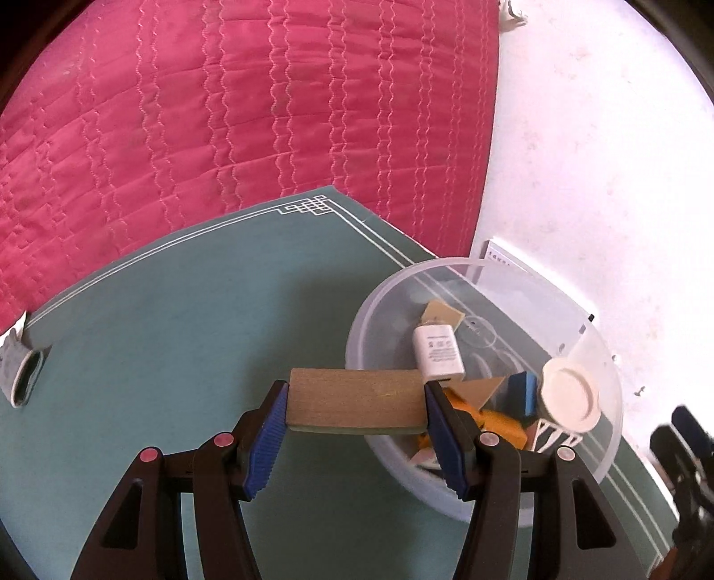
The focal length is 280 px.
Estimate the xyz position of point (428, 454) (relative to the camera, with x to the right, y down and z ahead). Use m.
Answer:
(0.037, 0.074, 0.128)

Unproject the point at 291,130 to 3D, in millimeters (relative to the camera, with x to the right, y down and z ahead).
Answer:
(-110, -298, 365)

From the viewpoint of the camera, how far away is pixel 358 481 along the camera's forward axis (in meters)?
0.143

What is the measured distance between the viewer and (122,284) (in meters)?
0.266

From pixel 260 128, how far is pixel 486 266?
0.379m

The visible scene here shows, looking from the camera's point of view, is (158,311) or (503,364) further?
(158,311)

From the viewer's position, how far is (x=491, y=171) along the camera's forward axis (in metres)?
0.666

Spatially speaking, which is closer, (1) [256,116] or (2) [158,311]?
(2) [158,311]

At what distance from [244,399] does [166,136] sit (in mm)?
382

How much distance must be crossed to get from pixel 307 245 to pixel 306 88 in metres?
0.280

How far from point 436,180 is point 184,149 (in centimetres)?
53.1

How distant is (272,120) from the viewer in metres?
0.339

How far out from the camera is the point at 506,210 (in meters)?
0.691

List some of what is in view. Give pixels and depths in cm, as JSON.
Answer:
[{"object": "wooden block", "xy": [354, 399], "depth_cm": 11.6}]

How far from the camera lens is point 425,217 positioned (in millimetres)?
631

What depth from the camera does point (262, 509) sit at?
12.6 cm

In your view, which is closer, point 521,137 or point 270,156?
point 270,156

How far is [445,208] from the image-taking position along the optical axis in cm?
65.2
